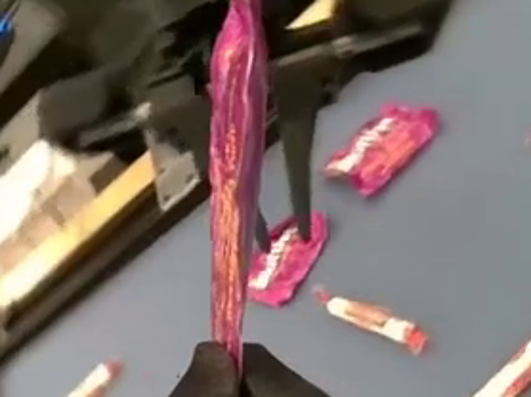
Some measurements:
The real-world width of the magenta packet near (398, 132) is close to 3.1 in.
